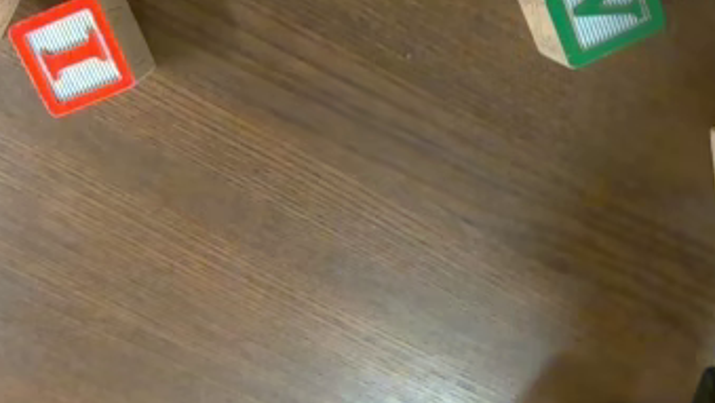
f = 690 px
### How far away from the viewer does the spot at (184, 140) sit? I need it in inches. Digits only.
9.5

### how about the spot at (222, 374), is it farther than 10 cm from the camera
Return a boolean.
True

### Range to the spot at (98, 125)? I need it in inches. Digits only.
9.4

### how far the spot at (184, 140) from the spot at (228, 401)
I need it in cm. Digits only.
11.3

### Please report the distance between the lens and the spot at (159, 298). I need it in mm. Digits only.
264

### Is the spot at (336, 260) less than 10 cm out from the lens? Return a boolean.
False

